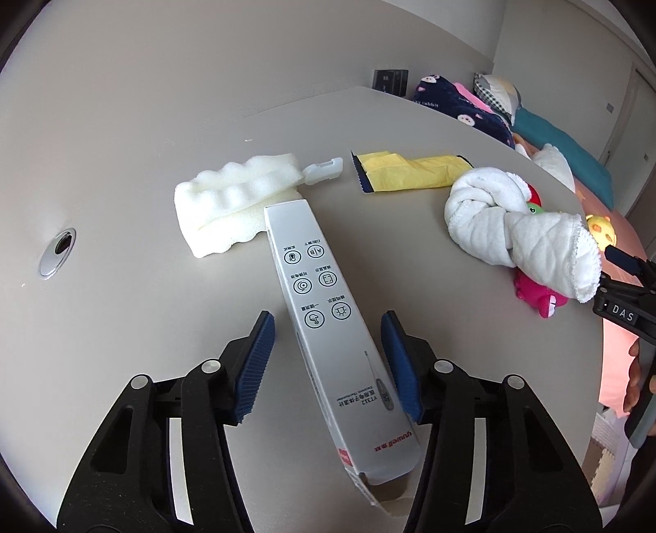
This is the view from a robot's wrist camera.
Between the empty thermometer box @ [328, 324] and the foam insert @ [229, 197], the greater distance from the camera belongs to the foam insert.
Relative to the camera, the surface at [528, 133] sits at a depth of 47 inches.
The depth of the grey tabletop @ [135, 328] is 4 inches.
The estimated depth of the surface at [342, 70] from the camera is 15 inches.
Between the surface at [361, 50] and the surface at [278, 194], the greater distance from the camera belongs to the surface at [361, 50].
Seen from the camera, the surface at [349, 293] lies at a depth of 4 inches.
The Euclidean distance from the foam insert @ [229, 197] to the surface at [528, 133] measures 78 inches.
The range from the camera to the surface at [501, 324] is 5 inches.
